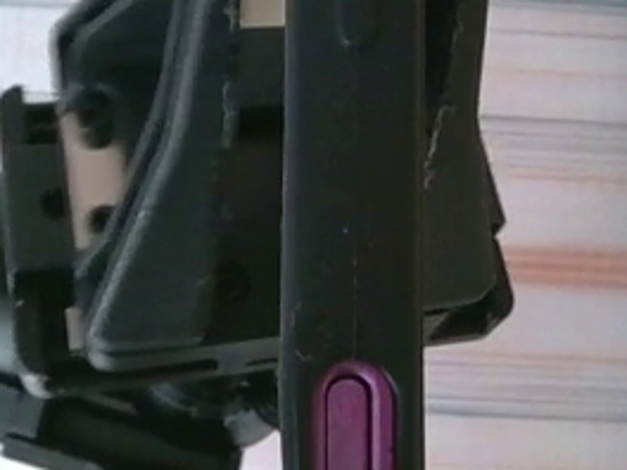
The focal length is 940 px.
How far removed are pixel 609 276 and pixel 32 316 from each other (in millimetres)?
629

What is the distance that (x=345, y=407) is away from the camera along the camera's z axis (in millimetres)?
64

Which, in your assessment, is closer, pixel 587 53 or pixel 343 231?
pixel 343 231

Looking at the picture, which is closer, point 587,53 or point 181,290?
point 181,290

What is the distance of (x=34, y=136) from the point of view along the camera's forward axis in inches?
7.46

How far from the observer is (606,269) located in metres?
0.739

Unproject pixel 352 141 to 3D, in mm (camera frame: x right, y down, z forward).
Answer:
(3, -7, 67)

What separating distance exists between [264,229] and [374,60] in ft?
0.358

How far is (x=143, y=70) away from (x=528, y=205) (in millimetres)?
598

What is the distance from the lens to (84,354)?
0.587ft

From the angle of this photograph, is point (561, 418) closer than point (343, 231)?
No

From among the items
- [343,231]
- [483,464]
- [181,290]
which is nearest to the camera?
[343,231]

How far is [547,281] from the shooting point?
73.9 cm

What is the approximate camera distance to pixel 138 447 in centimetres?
27.3

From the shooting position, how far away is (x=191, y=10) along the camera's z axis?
155 mm

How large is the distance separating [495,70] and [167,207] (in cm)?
64.0

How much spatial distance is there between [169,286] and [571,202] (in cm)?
63.0

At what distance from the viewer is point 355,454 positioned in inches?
2.48

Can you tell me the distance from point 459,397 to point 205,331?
0.586 metres

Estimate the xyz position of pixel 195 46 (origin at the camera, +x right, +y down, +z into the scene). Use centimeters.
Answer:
(-1.9, -3.0, 15.3)

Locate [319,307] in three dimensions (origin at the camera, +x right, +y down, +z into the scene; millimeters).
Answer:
(0, 5, 65)

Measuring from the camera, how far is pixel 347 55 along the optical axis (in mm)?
68

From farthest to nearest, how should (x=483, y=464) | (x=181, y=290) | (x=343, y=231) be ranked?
(x=483, y=464) > (x=181, y=290) > (x=343, y=231)
